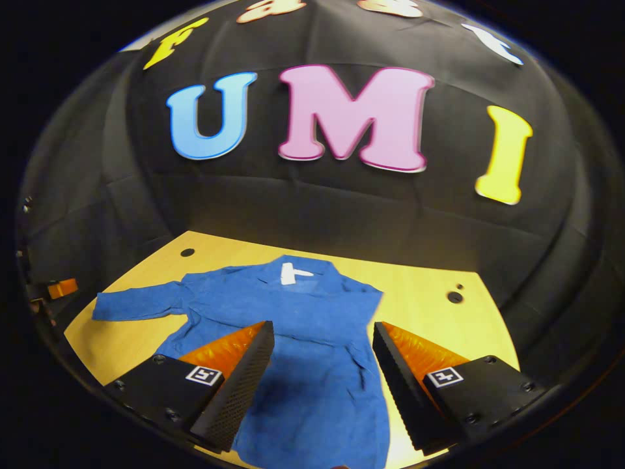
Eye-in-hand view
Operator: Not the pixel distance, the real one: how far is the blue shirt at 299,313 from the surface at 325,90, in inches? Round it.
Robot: 22 inches
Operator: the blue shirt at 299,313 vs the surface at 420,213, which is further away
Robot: the surface at 420,213
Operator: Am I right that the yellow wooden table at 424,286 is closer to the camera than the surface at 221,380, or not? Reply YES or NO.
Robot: NO
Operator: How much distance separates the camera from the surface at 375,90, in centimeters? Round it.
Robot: 34 centimeters
